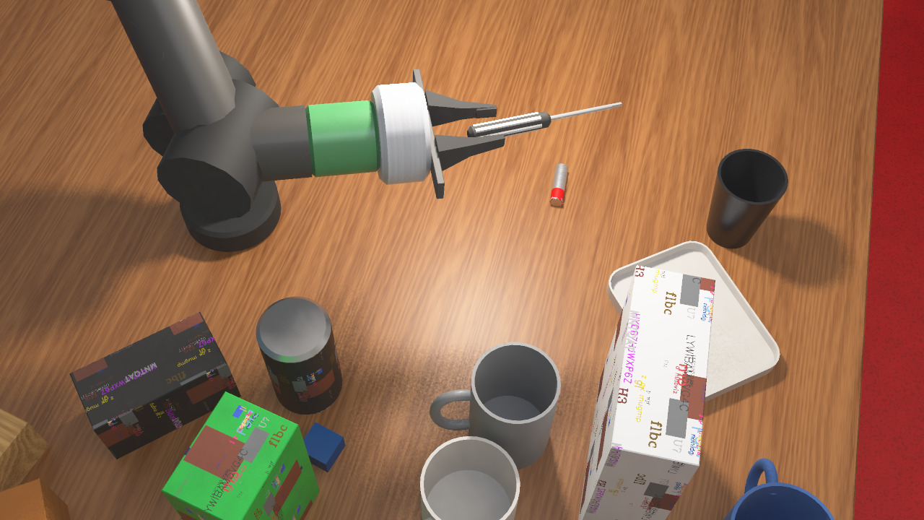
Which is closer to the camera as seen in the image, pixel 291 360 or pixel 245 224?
pixel 291 360

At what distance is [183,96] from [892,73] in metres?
1.866

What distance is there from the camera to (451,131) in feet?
3.706

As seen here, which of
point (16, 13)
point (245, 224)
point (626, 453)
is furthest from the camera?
point (16, 13)

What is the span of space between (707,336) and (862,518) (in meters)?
1.079

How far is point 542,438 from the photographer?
2.860 feet

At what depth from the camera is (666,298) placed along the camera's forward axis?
75.8 cm

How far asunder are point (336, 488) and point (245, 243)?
0.935 feet

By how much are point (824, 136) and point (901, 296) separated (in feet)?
2.842

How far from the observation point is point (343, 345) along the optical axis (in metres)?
0.979

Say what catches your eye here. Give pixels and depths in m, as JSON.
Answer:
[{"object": "screwdriver", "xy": [527, 122], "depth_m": 0.832}]

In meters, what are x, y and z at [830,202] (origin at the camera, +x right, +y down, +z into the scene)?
(0.412, -0.064, 1.084)

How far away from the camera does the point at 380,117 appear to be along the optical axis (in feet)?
2.568

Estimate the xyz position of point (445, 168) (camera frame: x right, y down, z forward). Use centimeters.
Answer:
(-1.4, -7.7, 81.6)

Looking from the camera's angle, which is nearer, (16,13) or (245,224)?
(245,224)

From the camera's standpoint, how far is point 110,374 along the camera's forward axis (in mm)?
878

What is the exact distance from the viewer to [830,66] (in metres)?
1.195

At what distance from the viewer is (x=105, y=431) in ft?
2.829
